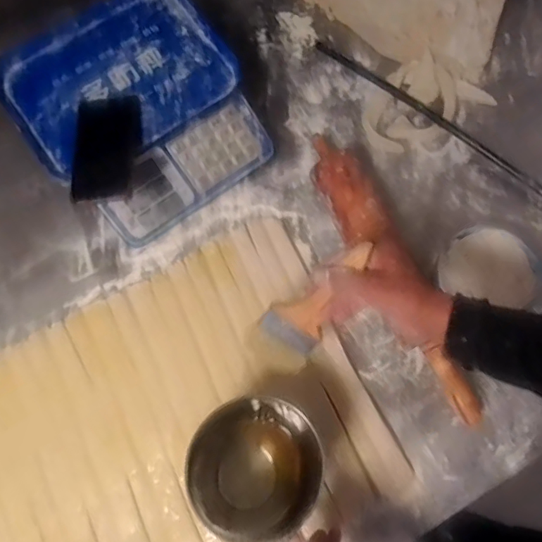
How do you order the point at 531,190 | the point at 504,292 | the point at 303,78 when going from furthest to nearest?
the point at 303,78 > the point at 531,190 > the point at 504,292

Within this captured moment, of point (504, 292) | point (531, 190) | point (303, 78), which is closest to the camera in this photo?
point (504, 292)

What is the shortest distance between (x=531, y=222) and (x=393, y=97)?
0.303m

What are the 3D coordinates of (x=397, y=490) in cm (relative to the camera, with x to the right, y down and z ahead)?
(16.6, 28.5, 66.2)

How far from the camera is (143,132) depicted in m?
0.706

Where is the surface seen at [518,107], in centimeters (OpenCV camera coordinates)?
(42.1, -27.8, 80.8)

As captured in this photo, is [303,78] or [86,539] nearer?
[86,539]

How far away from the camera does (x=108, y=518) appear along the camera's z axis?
2.225ft

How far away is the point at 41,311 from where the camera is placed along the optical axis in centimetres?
76.5

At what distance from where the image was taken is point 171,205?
2.495 ft

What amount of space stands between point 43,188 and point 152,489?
476 millimetres

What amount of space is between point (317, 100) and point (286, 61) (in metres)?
0.093

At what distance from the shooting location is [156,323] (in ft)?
2.415

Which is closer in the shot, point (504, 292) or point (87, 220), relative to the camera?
point (504, 292)

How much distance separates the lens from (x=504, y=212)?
765 millimetres

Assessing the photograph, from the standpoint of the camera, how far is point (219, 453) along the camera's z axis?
2.058ft

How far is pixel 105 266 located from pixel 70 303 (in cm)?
7.0

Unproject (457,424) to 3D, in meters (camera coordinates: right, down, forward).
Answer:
(0.255, 0.209, 0.680)

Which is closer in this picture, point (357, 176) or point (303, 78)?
point (357, 176)

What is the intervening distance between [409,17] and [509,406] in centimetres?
62.1

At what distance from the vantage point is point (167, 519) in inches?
26.34

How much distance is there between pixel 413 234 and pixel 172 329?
38.4cm

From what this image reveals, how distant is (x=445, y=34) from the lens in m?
0.785
